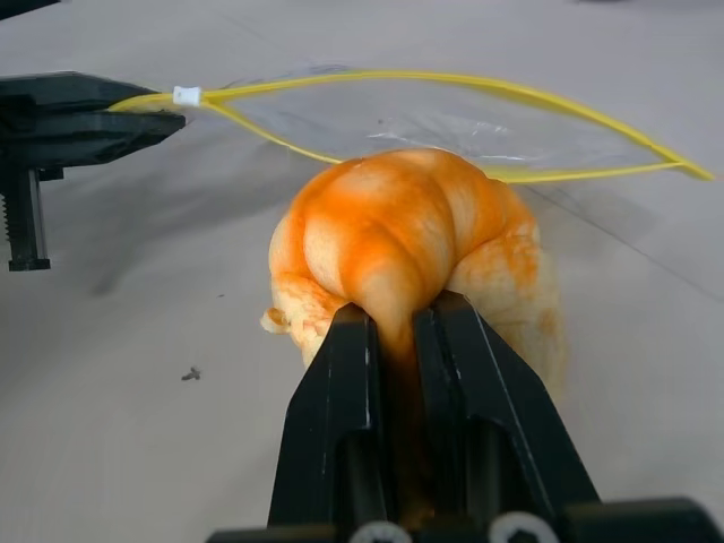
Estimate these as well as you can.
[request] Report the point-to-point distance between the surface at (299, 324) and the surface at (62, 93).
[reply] 15.9 centimeters
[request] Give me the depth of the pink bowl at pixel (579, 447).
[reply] can't see any pink bowl
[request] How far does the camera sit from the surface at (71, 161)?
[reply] 19.7 centimeters
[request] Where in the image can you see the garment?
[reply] not found
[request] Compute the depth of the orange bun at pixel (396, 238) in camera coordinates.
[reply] 8.4 centimeters
